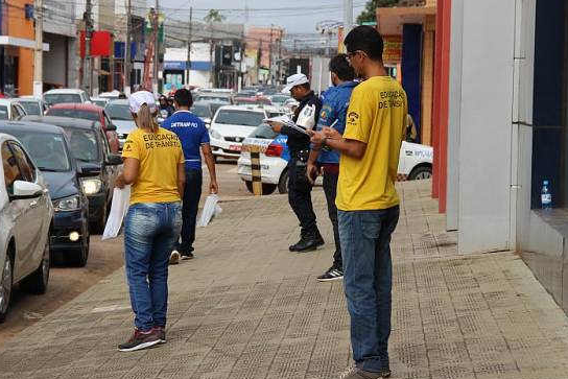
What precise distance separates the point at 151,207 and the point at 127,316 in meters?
1.92

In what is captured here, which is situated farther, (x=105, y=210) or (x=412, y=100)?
(x=412, y=100)

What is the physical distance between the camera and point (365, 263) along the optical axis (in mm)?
6743

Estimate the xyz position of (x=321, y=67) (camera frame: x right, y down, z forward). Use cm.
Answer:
(130, -429, 4412)

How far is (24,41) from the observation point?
232ft

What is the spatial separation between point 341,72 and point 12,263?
334 centimetres

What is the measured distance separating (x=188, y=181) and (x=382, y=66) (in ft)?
23.4

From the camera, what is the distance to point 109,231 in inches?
377

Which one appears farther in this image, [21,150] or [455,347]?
[21,150]

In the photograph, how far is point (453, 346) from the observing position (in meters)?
7.75

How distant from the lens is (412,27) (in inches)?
1410

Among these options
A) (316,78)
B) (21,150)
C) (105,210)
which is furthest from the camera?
(316,78)

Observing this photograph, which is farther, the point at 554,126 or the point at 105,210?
the point at 105,210

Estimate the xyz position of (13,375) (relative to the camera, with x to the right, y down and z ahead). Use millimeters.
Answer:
(-1817, 1247, 8374)

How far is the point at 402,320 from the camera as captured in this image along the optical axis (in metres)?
8.83

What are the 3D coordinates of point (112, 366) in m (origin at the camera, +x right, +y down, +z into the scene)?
(-1.14, 1.18, 8.33)

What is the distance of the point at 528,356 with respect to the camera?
725 cm

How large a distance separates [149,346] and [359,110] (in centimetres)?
300

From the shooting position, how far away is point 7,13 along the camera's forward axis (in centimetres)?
6862

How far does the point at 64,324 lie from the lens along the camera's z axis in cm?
1051

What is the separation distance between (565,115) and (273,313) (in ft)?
10.2

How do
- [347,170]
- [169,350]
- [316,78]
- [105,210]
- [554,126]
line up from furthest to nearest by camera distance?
1. [316,78]
2. [105,210]
3. [554,126]
4. [169,350]
5. [347,170]

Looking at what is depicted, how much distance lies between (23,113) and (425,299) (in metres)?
17.8
